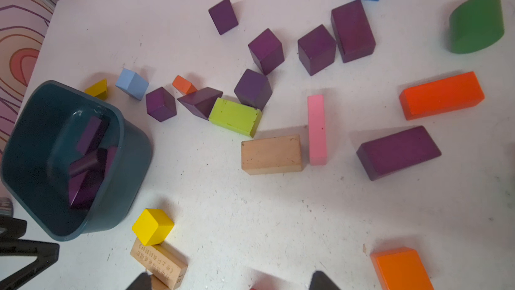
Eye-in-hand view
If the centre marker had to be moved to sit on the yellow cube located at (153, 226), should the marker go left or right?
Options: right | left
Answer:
left
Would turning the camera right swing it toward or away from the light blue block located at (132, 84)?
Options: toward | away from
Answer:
away from
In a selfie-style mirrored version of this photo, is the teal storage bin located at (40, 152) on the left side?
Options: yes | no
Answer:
no
